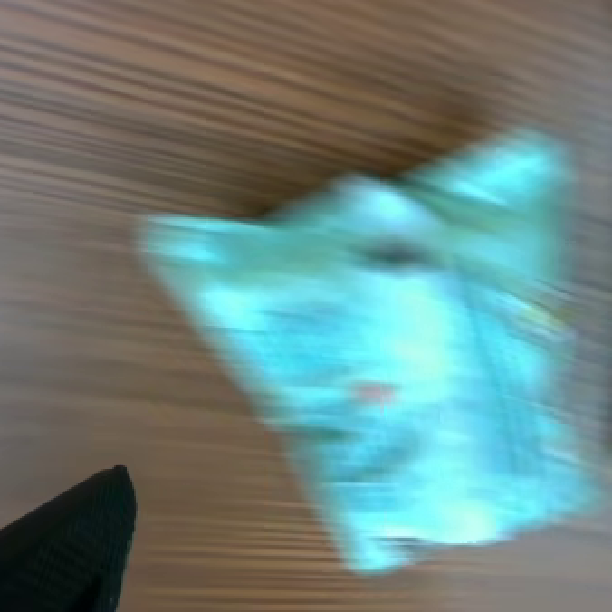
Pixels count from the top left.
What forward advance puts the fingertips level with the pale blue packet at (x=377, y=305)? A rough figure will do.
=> 7 cm
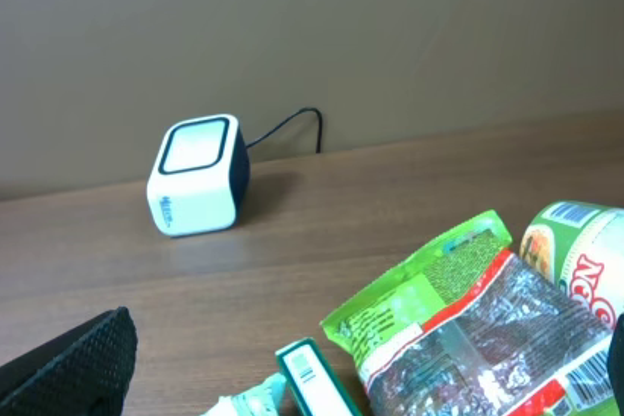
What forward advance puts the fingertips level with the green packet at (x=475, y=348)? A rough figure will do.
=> 12 cm
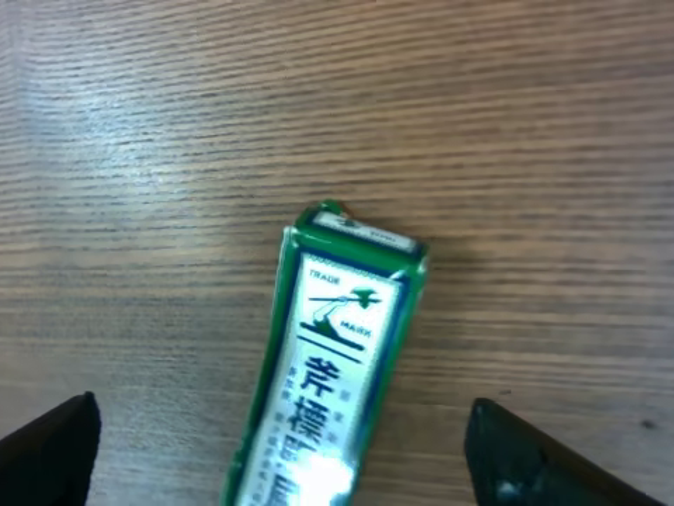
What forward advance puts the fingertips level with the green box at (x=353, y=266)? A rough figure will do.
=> 2 cm
